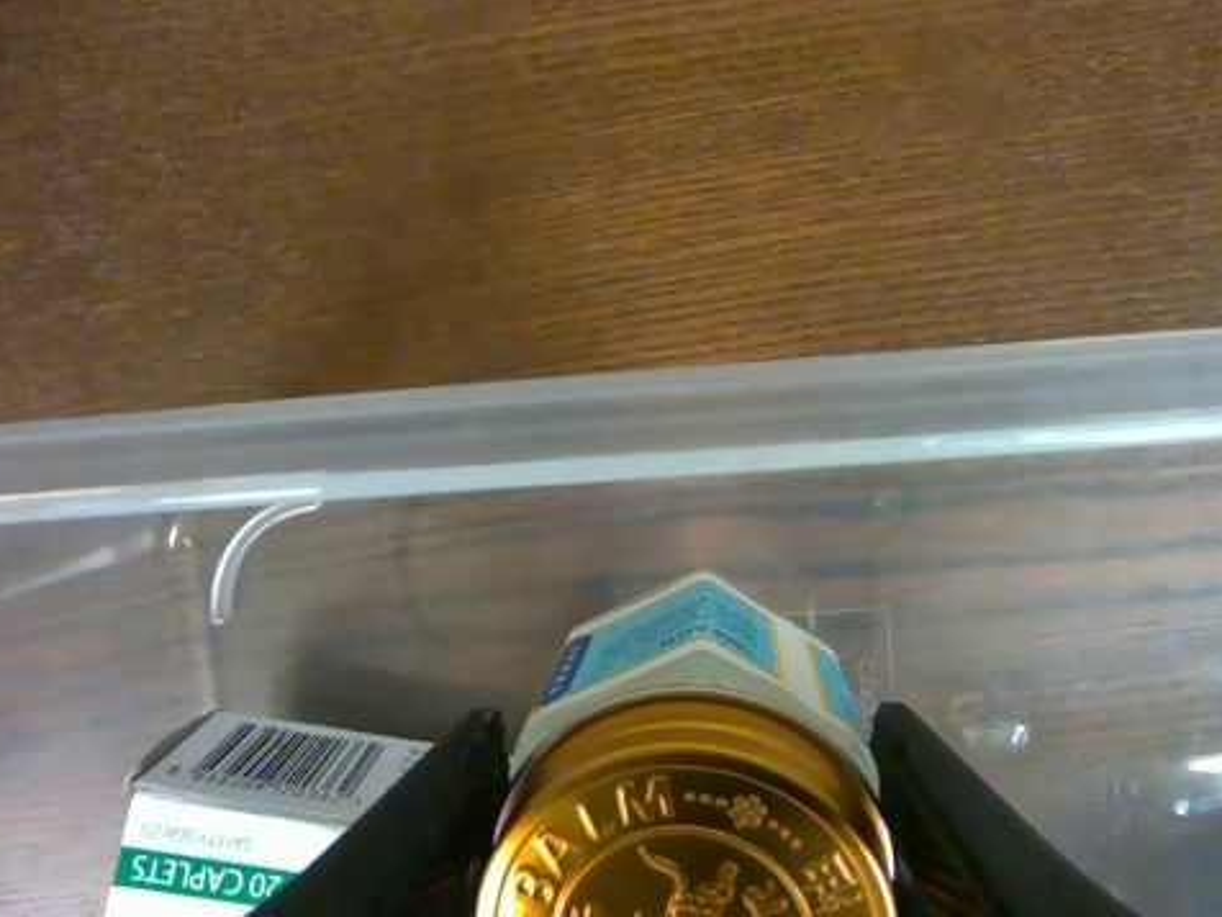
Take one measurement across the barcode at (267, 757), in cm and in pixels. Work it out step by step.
True size ~ 2.5 cm
Edge pixels: (212, 750), (367, 772)
Size in pixels = sqrt((367 - 212)**2 + (772 - 750)**2) = 157 px
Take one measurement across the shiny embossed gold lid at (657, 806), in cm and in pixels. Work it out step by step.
True size ~ 3.3 cm
Edge pixels: (509, 806), (874, 806)
Size in pixels = 874 - 509 = 365 px
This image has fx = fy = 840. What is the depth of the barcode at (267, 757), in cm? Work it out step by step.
Depth = focal length * true size / size in pixels = 840 * 2.5 / 157 = 13.4 cm
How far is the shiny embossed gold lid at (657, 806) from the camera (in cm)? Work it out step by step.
Depth = focal length * true size / size in pixels = 840 * 3.3 / 365 = 7.6 cm
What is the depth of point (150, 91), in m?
0.146
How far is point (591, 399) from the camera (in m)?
0.148
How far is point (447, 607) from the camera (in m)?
0.153
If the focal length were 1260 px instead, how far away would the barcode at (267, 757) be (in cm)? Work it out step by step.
Depth = focal length * true size / size in pixels = 1260 * 2.5 / 157 = 20.1 cm
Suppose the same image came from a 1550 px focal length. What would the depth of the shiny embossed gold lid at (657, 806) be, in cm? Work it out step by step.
Depth = focal length * true size / size in pixels = 1550 * 3.3 / 365 = 14.0 cm
